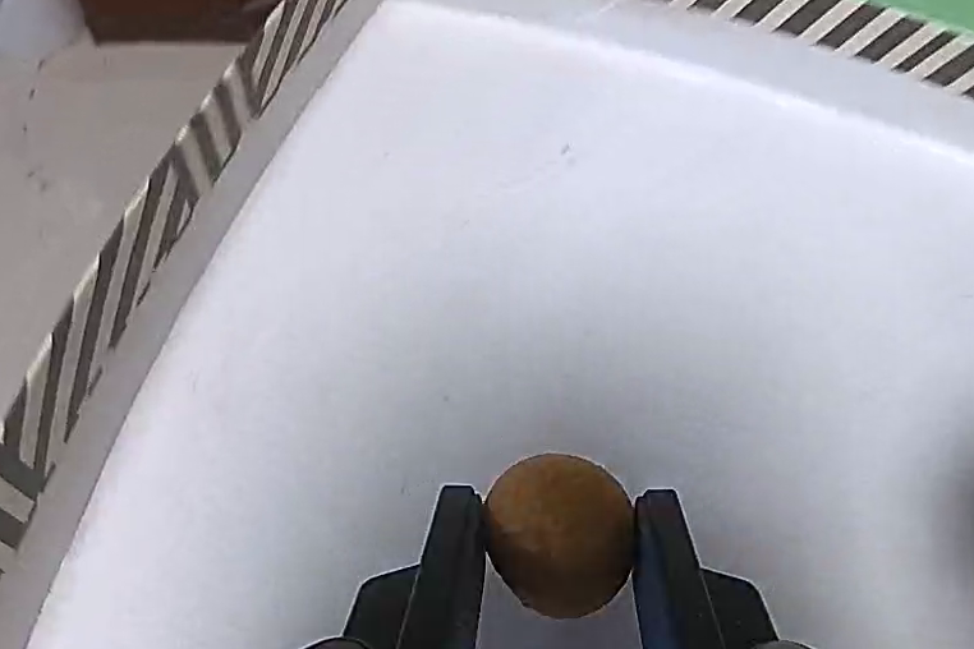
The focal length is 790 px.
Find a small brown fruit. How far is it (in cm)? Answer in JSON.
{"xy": [560, 518], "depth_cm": 11.0}
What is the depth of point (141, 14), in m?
1.34
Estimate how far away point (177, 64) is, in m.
1.37
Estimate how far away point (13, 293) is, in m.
1.08
